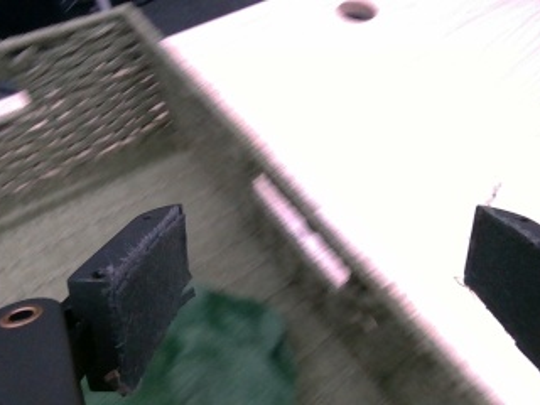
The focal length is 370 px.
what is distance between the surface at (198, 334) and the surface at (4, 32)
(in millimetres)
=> 1563
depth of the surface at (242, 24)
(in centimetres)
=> 45.0
